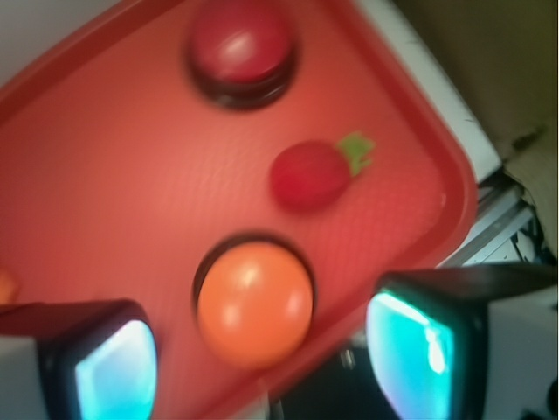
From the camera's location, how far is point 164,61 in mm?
245

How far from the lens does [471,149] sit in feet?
0.807

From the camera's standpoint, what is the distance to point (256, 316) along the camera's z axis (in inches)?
7.18

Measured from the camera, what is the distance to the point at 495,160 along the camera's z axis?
0.803 feet

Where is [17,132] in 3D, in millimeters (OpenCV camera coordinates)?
(-219, -72, 234)

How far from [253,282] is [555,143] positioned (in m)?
0.259

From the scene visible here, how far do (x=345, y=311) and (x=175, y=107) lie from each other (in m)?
0.218

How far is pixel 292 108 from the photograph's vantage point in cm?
24.4

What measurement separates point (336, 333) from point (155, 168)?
19.4 centimetres

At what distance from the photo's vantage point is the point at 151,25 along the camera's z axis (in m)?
0.247

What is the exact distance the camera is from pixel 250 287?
0.184m

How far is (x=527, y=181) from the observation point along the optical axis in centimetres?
22.8

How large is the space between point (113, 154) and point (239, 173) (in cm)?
10.7

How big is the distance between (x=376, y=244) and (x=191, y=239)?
150 millimetres

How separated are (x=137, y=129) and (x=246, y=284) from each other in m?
0.161

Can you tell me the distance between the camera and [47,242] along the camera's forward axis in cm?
22.8

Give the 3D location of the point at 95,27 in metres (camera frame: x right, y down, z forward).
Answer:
(-0.146, -0.160, 0.230)

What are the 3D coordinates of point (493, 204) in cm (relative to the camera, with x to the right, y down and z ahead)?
(19.8, -0.9, 23.8)
